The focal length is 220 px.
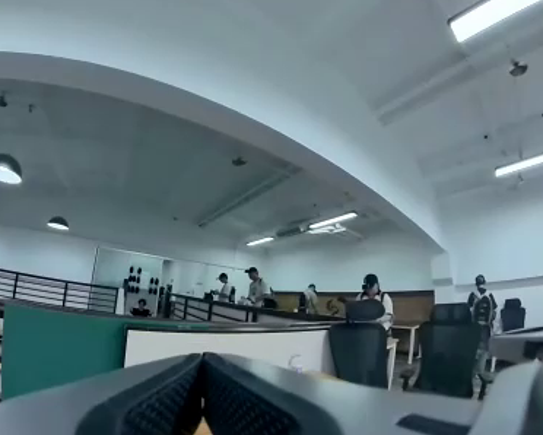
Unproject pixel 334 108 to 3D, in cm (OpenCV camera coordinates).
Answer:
(67.3, -108.7, 222.4)

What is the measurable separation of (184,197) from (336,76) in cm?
353.6

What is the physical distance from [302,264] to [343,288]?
47.53 inches

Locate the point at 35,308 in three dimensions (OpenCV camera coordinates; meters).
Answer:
(-0.739, 0.285, 0.399)

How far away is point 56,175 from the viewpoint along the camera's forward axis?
9.958ft

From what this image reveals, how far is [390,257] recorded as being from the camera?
16.612ft

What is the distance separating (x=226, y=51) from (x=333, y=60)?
1.603 metres

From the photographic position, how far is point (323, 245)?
6194mm

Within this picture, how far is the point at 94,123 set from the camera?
2425mm

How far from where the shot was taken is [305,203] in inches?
200.92

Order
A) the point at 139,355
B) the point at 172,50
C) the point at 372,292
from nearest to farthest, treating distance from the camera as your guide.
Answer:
the point at 139,355 → the point at 172,50 → the point at 372,292

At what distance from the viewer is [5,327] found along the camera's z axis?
0.307 meters

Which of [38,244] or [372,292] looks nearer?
[372,292]

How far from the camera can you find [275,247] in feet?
20.211

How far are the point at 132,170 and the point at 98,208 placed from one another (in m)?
1.635

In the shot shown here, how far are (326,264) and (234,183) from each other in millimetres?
3325

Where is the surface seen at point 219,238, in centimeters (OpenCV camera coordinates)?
(-130.3, 53.3, 550.4)

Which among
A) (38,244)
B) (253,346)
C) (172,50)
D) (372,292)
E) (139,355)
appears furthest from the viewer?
(38,244)

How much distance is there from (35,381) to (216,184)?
4116mm

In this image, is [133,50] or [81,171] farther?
[81,171]

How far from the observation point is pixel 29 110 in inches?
69.99

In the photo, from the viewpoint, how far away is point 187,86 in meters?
1.092

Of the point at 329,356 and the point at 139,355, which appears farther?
the point at 329,356
